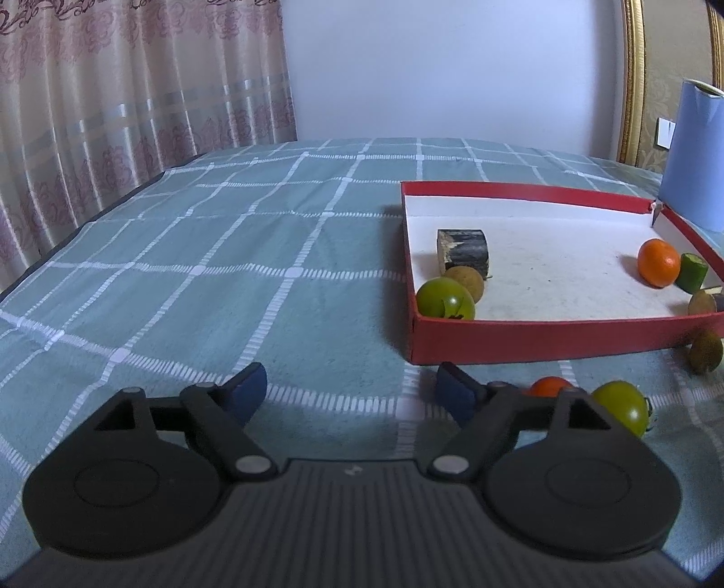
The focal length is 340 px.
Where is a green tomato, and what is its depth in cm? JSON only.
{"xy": [441, 296], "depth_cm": 16.5}
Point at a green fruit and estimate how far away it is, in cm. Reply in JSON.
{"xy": [622, 399], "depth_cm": 10.4}
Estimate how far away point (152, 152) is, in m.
0.82
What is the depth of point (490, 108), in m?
0.94
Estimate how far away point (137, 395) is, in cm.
8.2
